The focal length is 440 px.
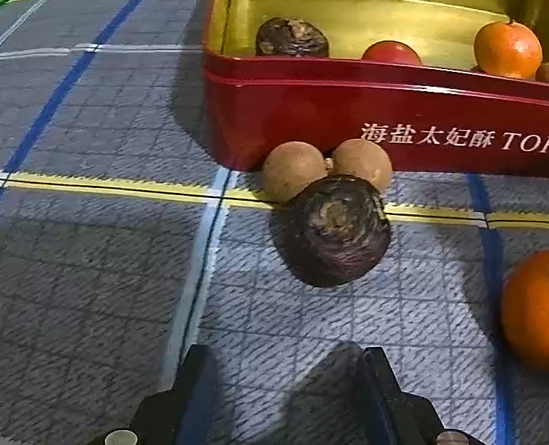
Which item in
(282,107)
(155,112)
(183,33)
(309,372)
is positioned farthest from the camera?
(183,33)

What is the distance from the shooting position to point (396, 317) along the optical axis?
5.42 inches

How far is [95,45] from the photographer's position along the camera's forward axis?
0.24 meters

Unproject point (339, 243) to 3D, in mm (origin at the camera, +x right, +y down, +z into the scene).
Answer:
(20, 6, 134)

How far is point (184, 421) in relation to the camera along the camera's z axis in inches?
3.24

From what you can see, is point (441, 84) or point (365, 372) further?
point (441, 84)

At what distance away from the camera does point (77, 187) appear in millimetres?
173

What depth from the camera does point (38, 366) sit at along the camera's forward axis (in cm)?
12.5

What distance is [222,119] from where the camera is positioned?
159 millimetres

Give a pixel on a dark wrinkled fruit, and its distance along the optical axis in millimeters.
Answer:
(336, 232), 135 millimeters

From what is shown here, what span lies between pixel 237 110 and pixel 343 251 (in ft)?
0.20

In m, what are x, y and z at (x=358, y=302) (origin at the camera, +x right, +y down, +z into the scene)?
(0.028, 0.026, 0.141)

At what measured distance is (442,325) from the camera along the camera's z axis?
0.14 meters

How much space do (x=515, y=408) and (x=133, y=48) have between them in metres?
0.26

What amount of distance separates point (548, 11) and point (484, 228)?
8.83 inches

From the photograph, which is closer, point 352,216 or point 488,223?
point 352,216

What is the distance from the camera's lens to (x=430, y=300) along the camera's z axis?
0.14 metres

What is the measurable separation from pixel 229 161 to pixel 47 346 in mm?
99
